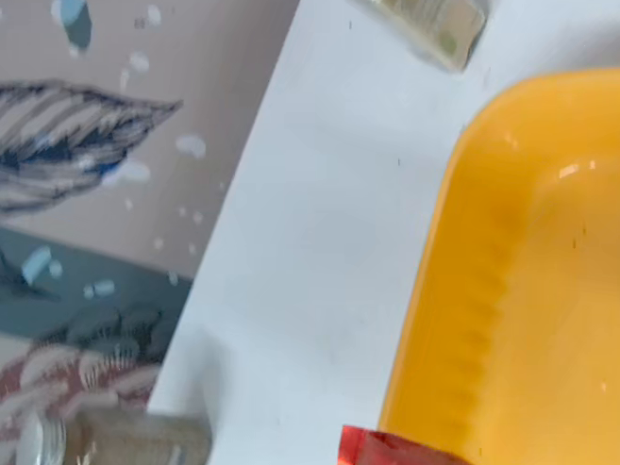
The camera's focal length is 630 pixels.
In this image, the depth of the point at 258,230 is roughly 21.4 inches.
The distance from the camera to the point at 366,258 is 17.2 inches.
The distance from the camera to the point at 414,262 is 15.7 inches.
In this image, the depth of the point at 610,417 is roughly 10.6 inches.
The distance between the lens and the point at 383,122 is 18.1 inches.
